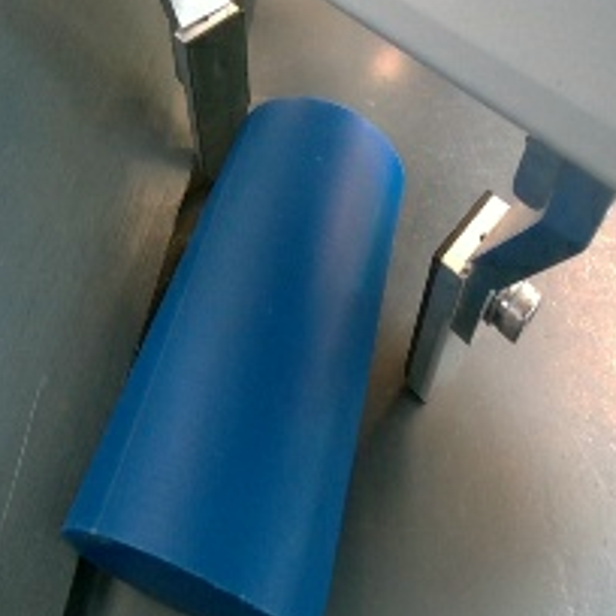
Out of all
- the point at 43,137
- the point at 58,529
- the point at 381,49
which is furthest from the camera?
the point at 381,49

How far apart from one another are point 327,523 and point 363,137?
0.251ft

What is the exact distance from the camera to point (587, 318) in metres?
0.14

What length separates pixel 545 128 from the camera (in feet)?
0.22

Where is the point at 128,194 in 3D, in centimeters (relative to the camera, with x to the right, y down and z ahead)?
(-5.3, -2.5, 13.9)

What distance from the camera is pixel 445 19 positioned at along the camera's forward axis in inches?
2.69

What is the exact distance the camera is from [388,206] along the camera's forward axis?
127mm

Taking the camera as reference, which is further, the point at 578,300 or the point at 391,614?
the point at 578,300

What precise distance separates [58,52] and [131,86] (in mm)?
23

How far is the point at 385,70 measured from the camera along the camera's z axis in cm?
20.6

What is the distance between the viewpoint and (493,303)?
0.11 metres

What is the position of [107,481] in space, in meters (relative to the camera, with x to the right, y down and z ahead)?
(-0.037, 0.024, 0.085)

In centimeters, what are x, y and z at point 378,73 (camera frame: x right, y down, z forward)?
(3.0, -7.5, 20.5)

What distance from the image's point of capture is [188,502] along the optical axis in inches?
3.16

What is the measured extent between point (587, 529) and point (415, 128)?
0.12 m

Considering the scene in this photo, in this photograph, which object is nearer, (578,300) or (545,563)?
(545,563)

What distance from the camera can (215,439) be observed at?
0.09 meters

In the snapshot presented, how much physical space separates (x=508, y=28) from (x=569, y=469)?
0.09m

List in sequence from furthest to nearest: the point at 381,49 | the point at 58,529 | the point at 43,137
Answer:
the point at 381,49
the point at 43,137
the point at 58,529

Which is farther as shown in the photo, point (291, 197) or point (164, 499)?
point (291, 197)

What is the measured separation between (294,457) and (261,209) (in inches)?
1.81

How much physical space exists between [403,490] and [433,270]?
0.136 ft

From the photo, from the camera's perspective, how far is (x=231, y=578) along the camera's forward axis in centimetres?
7.7
